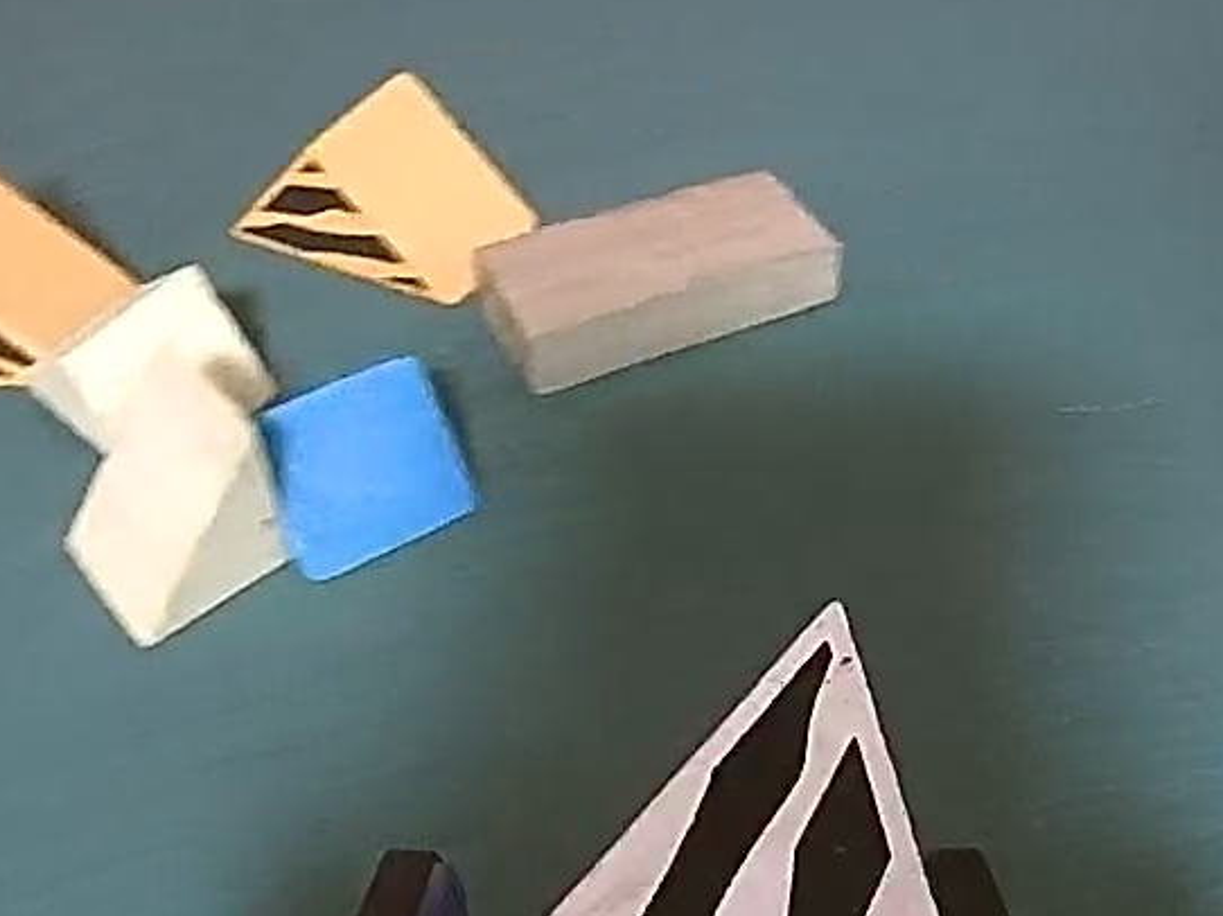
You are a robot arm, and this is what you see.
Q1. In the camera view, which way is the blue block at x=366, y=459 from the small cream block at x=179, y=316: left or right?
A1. right

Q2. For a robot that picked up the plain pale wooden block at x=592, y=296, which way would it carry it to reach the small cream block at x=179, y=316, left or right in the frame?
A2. left

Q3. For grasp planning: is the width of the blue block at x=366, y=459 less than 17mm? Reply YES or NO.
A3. NO

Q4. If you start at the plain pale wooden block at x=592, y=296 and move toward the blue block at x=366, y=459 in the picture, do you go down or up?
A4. down

